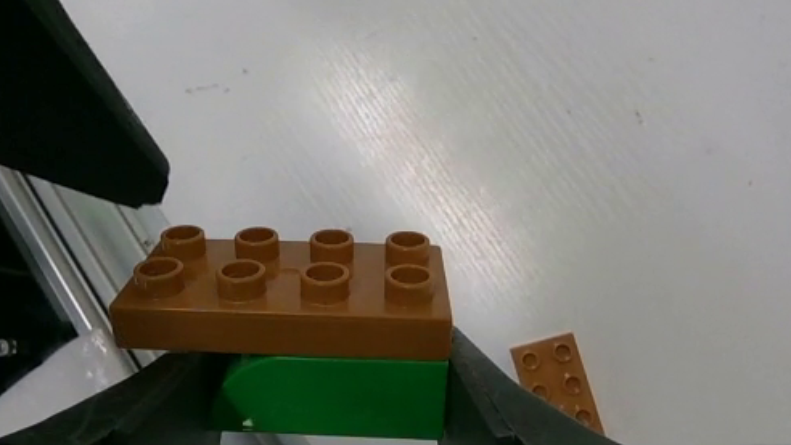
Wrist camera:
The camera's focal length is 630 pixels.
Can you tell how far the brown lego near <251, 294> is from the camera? 5 in
